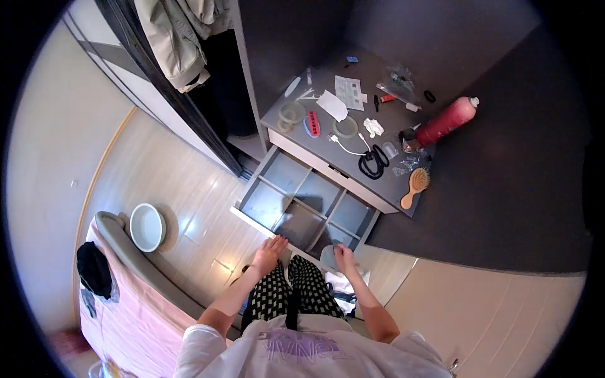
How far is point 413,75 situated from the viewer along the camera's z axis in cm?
53.8

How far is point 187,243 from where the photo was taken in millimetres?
1310

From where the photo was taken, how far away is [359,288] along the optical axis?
47.1 centimetres

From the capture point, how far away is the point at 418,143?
48.4 centimetres

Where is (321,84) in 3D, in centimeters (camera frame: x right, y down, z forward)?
(5.4, -30.8, 51.0)

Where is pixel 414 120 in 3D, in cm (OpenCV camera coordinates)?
(36.1, -22.6, 52.6)

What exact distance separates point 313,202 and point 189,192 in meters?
1.125

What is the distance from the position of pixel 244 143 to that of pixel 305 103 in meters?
0.566

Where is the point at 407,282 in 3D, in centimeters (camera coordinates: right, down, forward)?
(79.0, 70.4, 120.3)

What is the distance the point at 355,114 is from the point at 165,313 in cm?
153.9

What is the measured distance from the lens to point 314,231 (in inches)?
28.28

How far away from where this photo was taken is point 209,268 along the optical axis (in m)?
1.290

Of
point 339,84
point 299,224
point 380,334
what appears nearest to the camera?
point 380,334

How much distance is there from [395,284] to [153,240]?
78.68 inches

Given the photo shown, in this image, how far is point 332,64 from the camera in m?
0.526

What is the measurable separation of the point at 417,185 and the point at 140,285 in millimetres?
1640

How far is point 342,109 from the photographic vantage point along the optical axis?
19.34 inches

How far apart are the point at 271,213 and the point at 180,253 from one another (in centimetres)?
113.1

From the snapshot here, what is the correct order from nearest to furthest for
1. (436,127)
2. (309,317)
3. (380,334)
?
(380,334), (436,127), (309,317)

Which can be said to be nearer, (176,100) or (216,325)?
(216,325)

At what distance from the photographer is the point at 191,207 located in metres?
1.333

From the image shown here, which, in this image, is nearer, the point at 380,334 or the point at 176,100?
the point at 380,334

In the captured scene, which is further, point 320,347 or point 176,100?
point 176,100
